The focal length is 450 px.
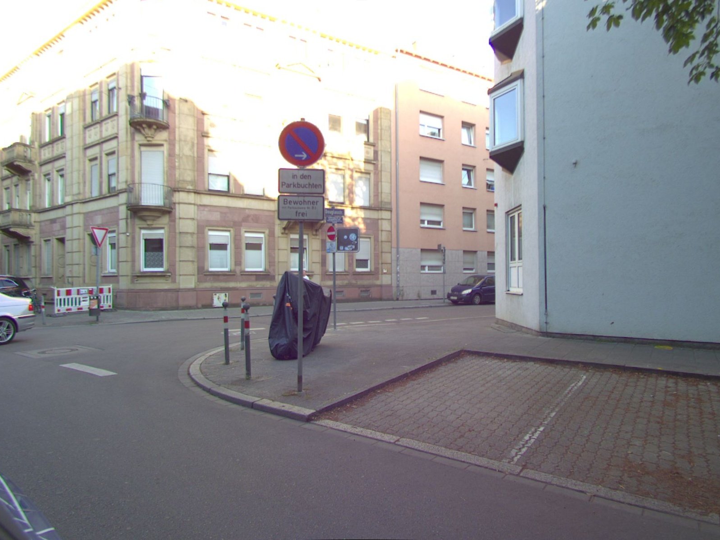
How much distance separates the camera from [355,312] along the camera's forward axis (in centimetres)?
2033

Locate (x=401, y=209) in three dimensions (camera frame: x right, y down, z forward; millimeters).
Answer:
(2454, -3401, 26142)

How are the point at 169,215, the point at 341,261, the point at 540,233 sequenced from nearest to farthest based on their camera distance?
1. the point at 540,233
2. the point at 169,215
3. the point at 341,261

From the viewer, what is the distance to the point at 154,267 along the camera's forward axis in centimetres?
1959

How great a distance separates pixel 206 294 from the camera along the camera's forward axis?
2021 cm

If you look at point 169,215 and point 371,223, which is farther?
point 371,223

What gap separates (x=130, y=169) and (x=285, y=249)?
7554 millimetres

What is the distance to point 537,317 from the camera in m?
9.76

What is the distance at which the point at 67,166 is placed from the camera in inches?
907

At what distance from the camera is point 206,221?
20348 mm

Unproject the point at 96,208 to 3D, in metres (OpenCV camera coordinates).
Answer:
(-12.51, -2.85, 21.46)

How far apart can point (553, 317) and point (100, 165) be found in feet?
69.1

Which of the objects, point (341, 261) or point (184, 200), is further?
point (341, 261)

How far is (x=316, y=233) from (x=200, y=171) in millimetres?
6152

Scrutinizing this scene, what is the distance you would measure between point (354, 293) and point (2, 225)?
20.3 m

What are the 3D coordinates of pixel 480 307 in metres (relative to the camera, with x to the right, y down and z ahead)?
(6.34, 1.90, 23.54)

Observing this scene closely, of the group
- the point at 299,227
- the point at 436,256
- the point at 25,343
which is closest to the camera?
the point at 25,343

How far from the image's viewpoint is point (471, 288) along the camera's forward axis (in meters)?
24.1

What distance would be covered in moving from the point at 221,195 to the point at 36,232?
42.2 ft

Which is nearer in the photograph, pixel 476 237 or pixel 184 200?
pixel 184 200

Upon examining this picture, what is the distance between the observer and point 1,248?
28894 millimetres

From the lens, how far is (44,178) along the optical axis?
2526 cm

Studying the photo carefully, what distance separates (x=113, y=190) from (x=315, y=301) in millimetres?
17499
